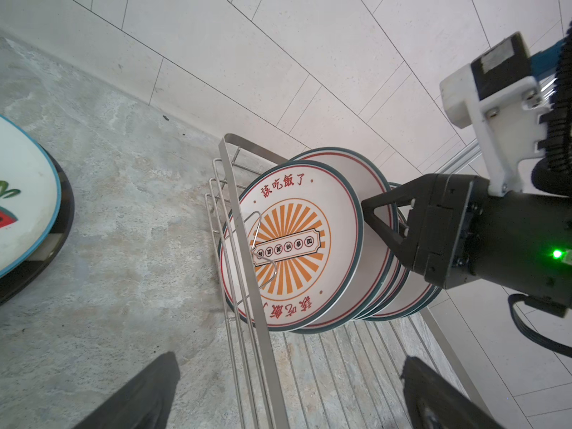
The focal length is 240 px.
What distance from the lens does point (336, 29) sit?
454 millimetres

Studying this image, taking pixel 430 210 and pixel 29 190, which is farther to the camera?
pixel 29 190

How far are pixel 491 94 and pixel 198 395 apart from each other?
311 millimetres

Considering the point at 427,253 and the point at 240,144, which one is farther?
the point at 240,144

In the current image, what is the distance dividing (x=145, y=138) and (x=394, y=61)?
50.4cm

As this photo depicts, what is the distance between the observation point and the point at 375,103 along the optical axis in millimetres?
576

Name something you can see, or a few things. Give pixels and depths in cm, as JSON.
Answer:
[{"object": "dark plate", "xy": [17, 284], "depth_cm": 16.8}]

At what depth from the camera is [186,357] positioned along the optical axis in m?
0.224

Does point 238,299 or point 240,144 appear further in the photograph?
point 240,144

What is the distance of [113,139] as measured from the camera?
0.337 metres

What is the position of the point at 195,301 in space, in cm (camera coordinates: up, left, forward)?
(-9.1, 10.1, 26.5)

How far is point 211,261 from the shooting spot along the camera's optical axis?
1.016 feet

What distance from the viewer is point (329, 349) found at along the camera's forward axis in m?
0.339

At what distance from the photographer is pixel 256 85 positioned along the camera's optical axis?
49.2 cm

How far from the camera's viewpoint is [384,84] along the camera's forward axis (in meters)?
0.549

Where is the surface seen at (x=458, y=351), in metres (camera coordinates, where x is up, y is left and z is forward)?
(-0.360, -0.485, 0.642)

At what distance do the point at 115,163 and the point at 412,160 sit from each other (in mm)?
745

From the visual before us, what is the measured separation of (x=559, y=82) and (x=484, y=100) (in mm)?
31
